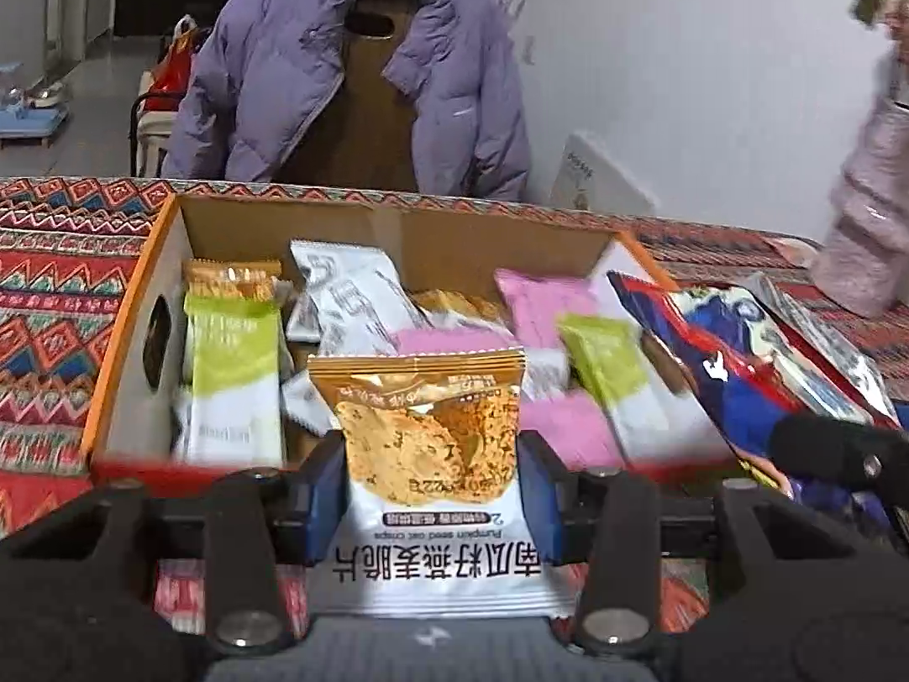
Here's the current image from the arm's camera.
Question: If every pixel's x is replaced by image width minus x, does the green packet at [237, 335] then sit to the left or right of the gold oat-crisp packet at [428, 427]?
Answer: right

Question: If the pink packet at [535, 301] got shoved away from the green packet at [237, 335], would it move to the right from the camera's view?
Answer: yes

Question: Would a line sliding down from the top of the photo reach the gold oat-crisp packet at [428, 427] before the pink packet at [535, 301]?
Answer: no

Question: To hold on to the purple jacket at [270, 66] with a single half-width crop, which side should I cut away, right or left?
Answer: right

